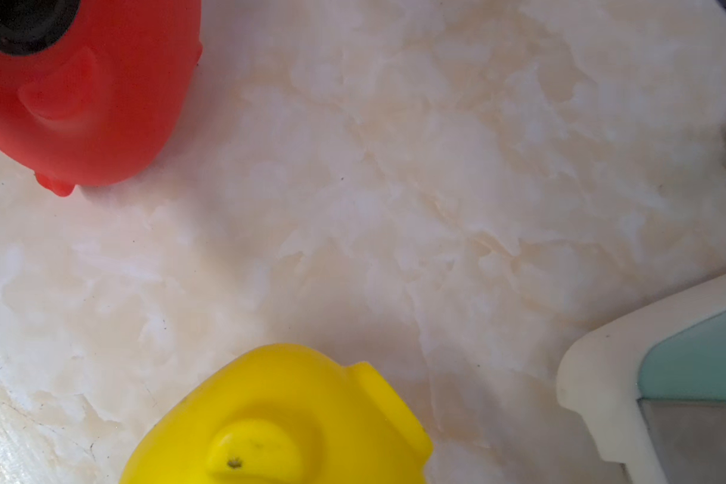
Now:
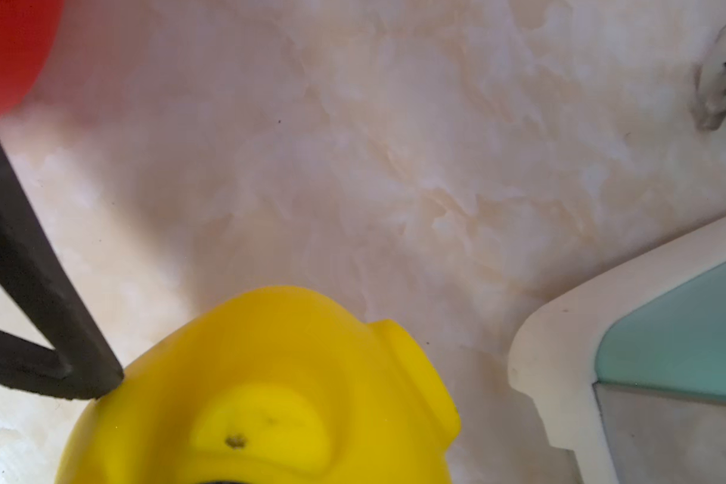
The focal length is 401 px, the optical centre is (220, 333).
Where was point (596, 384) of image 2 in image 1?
[641, 400]
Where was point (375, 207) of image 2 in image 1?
[425, 247]
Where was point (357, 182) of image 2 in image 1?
[410, 227]
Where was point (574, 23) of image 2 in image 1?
[601, 95]
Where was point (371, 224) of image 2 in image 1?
[423, 261]
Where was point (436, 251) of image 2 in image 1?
[483, 285]
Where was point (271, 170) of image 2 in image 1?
[335, 217]
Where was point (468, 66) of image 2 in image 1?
[505, 132]
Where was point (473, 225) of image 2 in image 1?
[516, 262]
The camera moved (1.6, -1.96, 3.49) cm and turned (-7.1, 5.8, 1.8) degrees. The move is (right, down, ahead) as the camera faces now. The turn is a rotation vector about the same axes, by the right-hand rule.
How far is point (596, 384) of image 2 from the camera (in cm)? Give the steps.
Same point in image 1: (641, 400)
Lens distortion: small
Corrected for the turn = (641, 400) rotated by (7.1, -5.8, -1.8) degrees = (561, 335)
Disparity in y = 335 - 384 = -49 px
Pixels from centre = 335 - 333 = 2 px
Depth = (focal length * move down - pixels from centre * move ahead) / disparity = (401 * (-1.96) - 2 * 3.49) / (-49) = (-785.96 - 6.98) / (-49) = -792.94 / (-49) = 16.2 cm
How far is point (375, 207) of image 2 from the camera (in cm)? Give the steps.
Same point in image 1: (425, 247)
Lens distortion: small, but non-square pixels can throw off triangulation
Depth ≈ 18.8 cm
